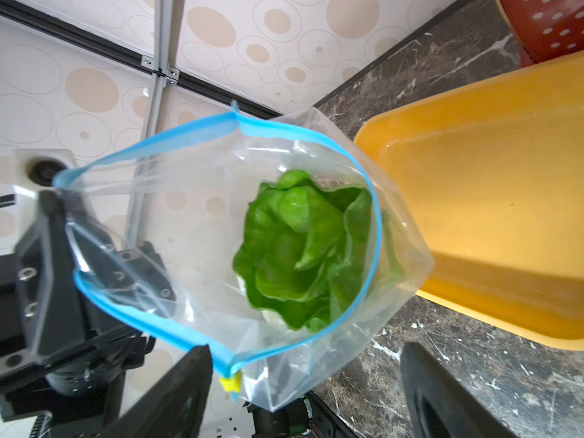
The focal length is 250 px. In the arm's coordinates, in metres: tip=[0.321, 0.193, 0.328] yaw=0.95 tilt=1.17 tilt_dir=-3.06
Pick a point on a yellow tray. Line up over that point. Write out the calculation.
Yellow tray: at (519, 160)
Where the gripper would land: (534, 328)
Offset right in the image ≈ 0.009 m (measured in the arm's xy plane; from this camera angle, the point appears left of the landing spot)
Offset up in the image ≈ 0.177 m
Image right, in the arm's axes = (cos(yaw), sin(yaw)) = (cos(0.95), sin(0.95)) = (0.582, 0.813)
Image up, in the arm's axes = (-sin(yaw), cos(yaw)) = (-0.813, 0.582)
Move = offset right × image right + offset up × image up = 0.009 × (0.582, 0.813) + 0.177 × (-0.813, 0.582) = (-0.139, 0.110) m
New position = tip + move = (0.321, 0.193) + (-0.139, 0.110) = (0.182, 0.303) m
Distance to move = √((-0.139)² + 0.110²) = 0.177 m
Already lined up (within 0.02 m)? 0.177 ≥ 0.02, so no
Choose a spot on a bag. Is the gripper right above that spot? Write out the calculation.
Bag: at (157, 203)
Where the gripper would land: (534, 328)
Offset right in the image ≈ -0.070 m
Offset up in the image ≈ 0.069 m
Image right, in the arm's axes = (cos(yaw), sin(yaw)) = (cos(0.95), sin(0.95)) = (0.582, 0.813)
Image up, in the arm's axes = (-sin(yaw), cos(yaw)) = (-0.813, 0.582)
Move = offset right × image right + offset up × image up = -0.070 × (0.582, 0.813) + 0.069 × (-0.813, 0.582) = (-0.097, -0.017) m
New position = tip + move = (0.321, 0.193) + (-0.097, -0.017) = (0.224, 0.176) m
Distance to move = √((-0.097)² + (-0.017)²) = 0.098 m
Lined up (within 0.02 m)? 0.098 ≥ 0.02, so no
